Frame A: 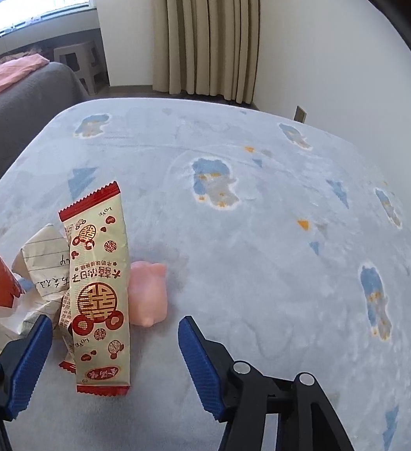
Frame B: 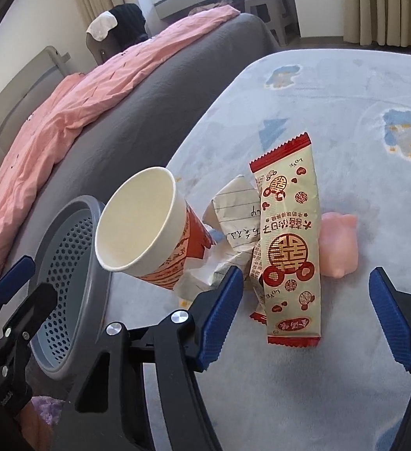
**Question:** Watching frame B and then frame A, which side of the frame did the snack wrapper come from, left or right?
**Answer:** right

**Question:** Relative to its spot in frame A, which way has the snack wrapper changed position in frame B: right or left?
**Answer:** right

